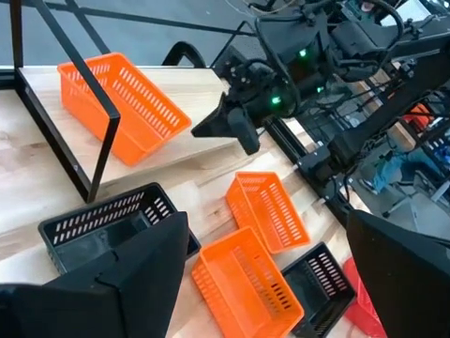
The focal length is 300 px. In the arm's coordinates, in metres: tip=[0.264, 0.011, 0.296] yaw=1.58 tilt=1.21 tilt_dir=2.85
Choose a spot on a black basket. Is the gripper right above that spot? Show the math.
Black basket: pixel (88, 231)
Spot straight below the gripper: below the image
Offset right in the image ≈ -0.017 m
Offset up in the image ≈ 0.140 m
Image right, in the arm's axes = (cos(yaw), sin(yaw)) = (cos(1.58), sin(1.58)) = (-0.009, 1.000)
Image up, in the arm's axes = (-sin(yaw), cos(yaw)) = (-1.000, -0.009)
Move = offset right × image right + offset up × image up = -0.017 × (-0.009, 1.000) + 0.140 × (-1.000, -0.009) = (-0.140, -0.018) m
Goal = tip + move = (0.264, 0.011) + (-0.140, -0.018) = (0.124, -0.007) m
Distance to move = √((-0.140)² + (-0.018)²) = 0.141 m
Lined up (within 0.02 m)? 0.141 ≥ 0.02, so no
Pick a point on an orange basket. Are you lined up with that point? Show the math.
Orange basket: pixel (254, 306)
Spot straight below the gripper: below the image
Offset right in the image ≈ 0.247 m
Offset up in the image ≈ 0.110 m
Image right, in the arm's axes = (cos(yaw), sin(yaw)) = (cos(1.58), sin(1.58)) = (-0.009, 1.000)
Image up, in the arm's axes = (-sin(yaw), cos(yaw)) = (-1.000, -0.009)
Move = offset right × image right + offset up × image up = 0.247 × (-0.009, 1.000) + 0.110 × (-1.000, -0.009) = (-0.112, 0.246) m
Goal = tip + move = (0.264, 0.011) + (-0.112, 0.246) = (0.152, 0.257) m
Distance to move = √((-0.112)² + 0.246²) = 0.270 m
Lined up (within 0.02 m)? 0.270 ≥ 0.02, so no
